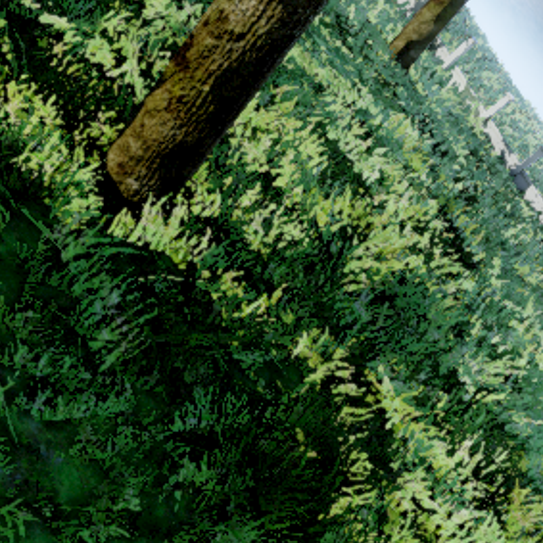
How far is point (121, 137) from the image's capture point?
7963 mm

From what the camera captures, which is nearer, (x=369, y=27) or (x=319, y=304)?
(x=319, y=304)

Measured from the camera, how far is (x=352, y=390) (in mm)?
8923

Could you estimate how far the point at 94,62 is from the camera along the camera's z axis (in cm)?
959

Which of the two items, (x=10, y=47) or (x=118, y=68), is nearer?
(x=10, y=47)

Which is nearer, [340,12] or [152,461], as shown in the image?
[152,461]

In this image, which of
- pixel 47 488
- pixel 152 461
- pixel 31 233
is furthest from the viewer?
pixel 31 233

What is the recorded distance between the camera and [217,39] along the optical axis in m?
6.75

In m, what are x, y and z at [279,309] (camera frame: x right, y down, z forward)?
(0.16, 0.64, 9.47)

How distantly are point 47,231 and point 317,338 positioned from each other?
176 inches

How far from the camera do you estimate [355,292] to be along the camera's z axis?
424 inches

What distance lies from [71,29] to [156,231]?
136 inches

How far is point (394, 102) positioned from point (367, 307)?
1202 cm

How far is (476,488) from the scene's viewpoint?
1058 cm

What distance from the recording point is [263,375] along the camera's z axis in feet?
27.2

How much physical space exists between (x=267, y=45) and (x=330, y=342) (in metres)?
4.63

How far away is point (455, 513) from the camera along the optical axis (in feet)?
30.1

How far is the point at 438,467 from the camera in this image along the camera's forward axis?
9.47 metres

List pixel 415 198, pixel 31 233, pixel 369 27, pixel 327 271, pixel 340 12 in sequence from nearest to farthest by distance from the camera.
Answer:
pixel 31 233
pixel 327 271
pixel 415 198
pixel 340 12
pixel 369 27

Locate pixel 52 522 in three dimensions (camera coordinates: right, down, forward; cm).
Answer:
(-183, 214, 512)

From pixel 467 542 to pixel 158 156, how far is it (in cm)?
693

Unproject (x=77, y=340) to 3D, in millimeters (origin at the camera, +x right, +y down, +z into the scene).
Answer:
(-1968, 756, 6508)

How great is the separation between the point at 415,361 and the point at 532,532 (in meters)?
3.95
